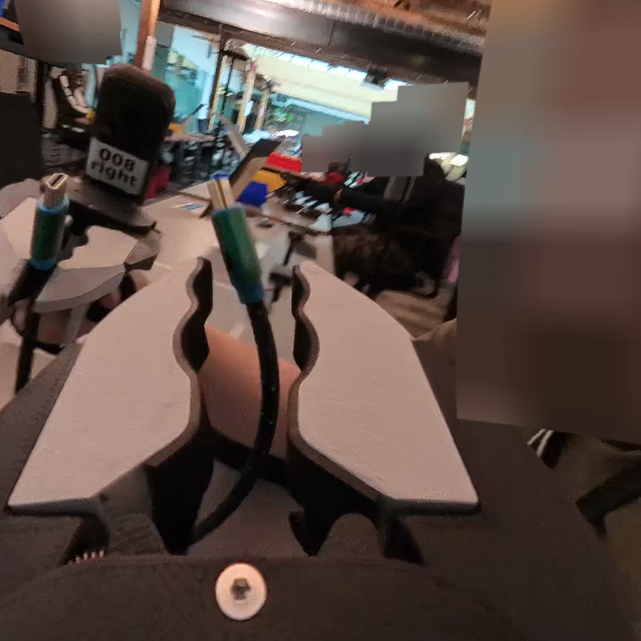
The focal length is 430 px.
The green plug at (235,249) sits 13 cm from the camera.
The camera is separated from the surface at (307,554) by 40 cm.
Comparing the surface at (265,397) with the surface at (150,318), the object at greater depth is the surface at (265,397).
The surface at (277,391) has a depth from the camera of 15 cm.
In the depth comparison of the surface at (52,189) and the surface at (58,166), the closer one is the surface at (52,189).
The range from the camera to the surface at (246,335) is 73 cm.
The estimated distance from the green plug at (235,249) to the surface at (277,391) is 5 cm.
